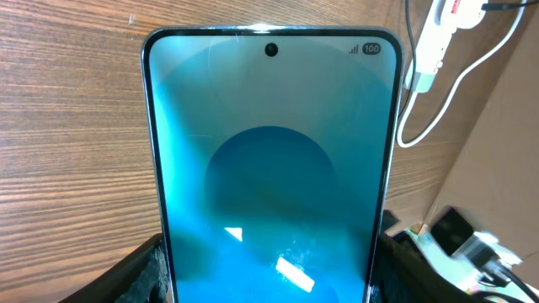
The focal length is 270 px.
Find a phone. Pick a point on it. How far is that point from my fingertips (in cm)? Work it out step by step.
Where the fingertips would meet: pixel (267, 248), depth: about 9.5 cm
Phone: pixel (272, 98), depth: about 7.8 cm
Ahead = object depth - fingertip depth = 7.8 - 9.5 = -1.7 cm
Right of the fingertips: about 0.2 cm
Down from the fingertips: about -4.9 cm
Total distance = sqrt(ahead^2 + right^2 + down^2) = sqrt((-1.7)^2 + 0.2^2 + (-4.9)^2) = 5.2 cm
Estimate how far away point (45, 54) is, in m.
0.191
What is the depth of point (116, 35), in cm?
20.9
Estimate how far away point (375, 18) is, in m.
0.354
